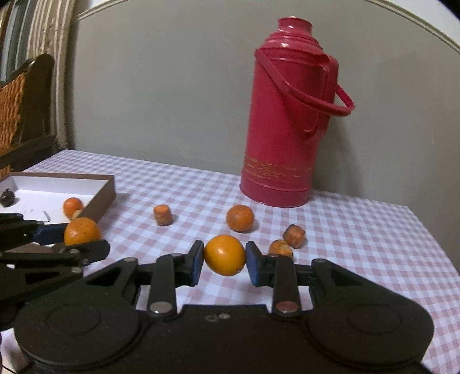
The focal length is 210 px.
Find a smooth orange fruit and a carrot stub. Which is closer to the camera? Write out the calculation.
Smooth orange fruit: pixel (225, 254), depth: about 13.4 cm
Carrot stub: pixel (163, 215), depth: about 31.4 cm
Depths: 13.4 < 31.4
Closer to the camera: smooth orange fruit
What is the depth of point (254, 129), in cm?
38.8
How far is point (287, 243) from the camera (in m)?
0.272
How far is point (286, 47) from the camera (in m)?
0.285
